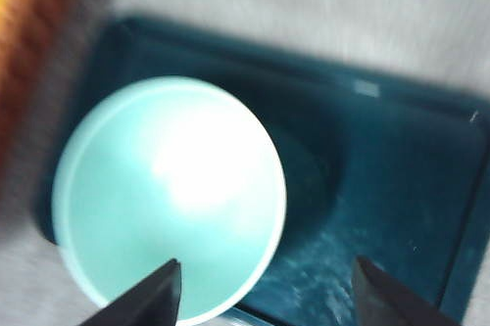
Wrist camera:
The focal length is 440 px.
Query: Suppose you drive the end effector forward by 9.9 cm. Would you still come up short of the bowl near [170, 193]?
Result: Yes
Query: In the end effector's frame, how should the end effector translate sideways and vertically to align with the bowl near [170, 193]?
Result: In the gripper frame, pointing the fingers straight at the bowl near [170, 193] calls for a shift of 0.06 m left and 0.04 m down.
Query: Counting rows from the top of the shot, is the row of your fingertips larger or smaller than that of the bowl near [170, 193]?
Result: The row number is larger for the fingertips.
